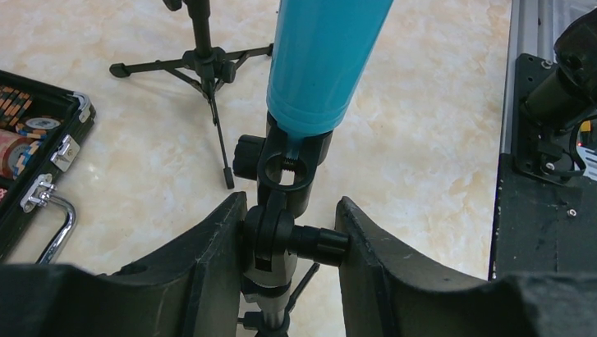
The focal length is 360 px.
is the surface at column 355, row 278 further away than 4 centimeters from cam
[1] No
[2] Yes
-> 2
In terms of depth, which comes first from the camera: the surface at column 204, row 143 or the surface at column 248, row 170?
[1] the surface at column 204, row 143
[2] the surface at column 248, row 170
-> 2
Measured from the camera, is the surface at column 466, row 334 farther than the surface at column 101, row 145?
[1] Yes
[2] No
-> 2
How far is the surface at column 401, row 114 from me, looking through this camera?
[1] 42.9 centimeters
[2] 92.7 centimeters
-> 1
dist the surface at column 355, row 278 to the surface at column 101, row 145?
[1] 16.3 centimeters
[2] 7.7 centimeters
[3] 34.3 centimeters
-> 3
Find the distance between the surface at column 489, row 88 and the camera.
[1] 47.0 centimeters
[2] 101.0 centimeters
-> 1
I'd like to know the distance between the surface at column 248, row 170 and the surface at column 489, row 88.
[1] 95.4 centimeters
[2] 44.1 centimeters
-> 2
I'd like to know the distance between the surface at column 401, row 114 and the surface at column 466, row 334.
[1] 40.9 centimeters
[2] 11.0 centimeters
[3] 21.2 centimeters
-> 1
